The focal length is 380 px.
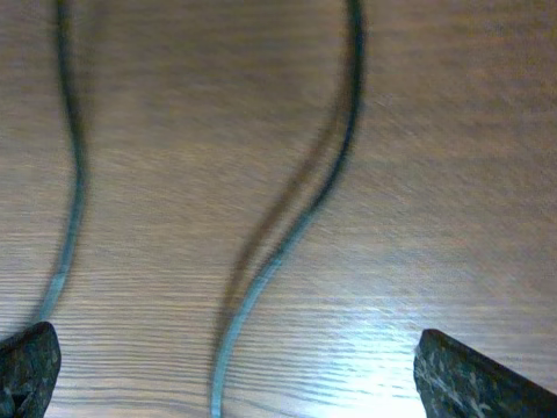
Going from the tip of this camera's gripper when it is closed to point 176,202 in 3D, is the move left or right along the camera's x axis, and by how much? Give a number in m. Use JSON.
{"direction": "left", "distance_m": 0.038}

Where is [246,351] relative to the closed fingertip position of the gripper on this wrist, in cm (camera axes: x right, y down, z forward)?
(-0.6, 3.5, 8.8)

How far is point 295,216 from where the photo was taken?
174 mm

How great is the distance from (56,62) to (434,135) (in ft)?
0.569

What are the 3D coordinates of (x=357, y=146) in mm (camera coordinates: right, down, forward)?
(34, -27, 170)

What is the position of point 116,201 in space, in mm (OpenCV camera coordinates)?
(-77, -4, 172)

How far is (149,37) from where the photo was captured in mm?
162

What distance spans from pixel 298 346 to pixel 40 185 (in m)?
0.147

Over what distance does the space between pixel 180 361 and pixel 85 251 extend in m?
0.072

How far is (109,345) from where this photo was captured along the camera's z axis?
0.597ft

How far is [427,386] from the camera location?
9.3 cm

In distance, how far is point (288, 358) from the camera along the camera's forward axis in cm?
18.3

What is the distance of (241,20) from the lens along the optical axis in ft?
0.531

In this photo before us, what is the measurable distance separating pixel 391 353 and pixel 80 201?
0.165 m

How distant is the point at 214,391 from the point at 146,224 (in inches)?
3.54

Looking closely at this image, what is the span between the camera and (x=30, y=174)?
170mm

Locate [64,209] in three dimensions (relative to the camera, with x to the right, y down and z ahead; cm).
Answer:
(-10.4, 0.0, 17.2)

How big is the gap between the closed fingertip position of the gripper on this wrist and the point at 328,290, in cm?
9.1

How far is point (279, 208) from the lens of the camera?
0.173 m

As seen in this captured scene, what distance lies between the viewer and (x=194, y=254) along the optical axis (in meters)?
0.176

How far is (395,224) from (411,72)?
0.066 meters

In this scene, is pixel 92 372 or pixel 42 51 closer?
pixel 42 51

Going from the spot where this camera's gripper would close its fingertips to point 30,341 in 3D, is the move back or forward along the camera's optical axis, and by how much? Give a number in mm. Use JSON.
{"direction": "back", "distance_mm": 17}
